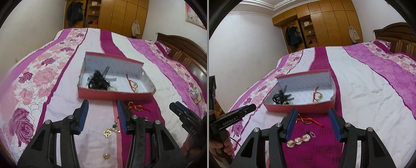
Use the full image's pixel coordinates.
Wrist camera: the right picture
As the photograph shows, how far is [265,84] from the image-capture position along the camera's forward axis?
59.2 centimetres

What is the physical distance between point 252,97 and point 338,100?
561mm

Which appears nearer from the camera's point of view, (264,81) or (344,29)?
(264,81)

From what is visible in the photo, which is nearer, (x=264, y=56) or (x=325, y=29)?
(x=264, y=56)

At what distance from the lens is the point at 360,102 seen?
8.90 inches

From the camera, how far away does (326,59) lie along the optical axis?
0.835m

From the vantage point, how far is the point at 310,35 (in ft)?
8.015

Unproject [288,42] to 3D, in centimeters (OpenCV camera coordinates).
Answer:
(-95.0, -187.4, 264.7)

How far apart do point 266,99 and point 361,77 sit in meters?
0.455

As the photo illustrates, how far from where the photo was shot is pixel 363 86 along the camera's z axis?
0.287 metres

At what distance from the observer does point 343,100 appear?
258 mm

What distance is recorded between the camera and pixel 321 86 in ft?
1.223

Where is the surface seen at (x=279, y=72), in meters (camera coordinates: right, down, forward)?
(-0.360, -0.187, 0.789)

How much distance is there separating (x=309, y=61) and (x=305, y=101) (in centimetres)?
68.6

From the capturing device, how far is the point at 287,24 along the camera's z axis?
228.5cm

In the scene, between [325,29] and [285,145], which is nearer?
[285,145]

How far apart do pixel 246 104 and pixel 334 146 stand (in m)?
0.550

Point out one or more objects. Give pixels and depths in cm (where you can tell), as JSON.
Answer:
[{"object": "wooden headboard", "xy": [395, 33]}, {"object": "bed", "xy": [364, 97], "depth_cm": 23.6}, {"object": "multicoloured cord bracelet", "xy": [308, 120]}, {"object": "green bead earring", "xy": [310, 133], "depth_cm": 18.6}, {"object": "dark coat", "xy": [293, 37], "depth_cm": 243.0}, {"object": "long wooden wardrobe", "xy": [325, 27], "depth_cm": 189.9}]
